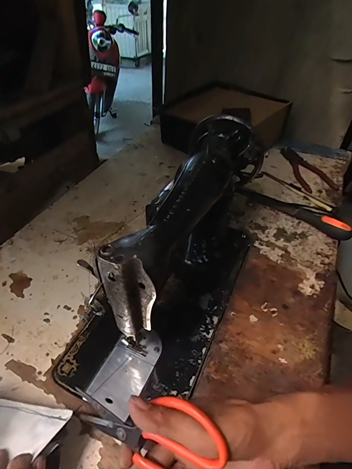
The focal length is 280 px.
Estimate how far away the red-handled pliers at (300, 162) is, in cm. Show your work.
Edge pixels: (288, 147), (335, 191)
Actual size across the view ≈ 16.6 cm
Size in the image = √((335 - 288)² + (191 - 147)²) = 64 px
Distance = focal length × actual size / size in the image = 280 × 16.6 / 64 = 72.6 cm
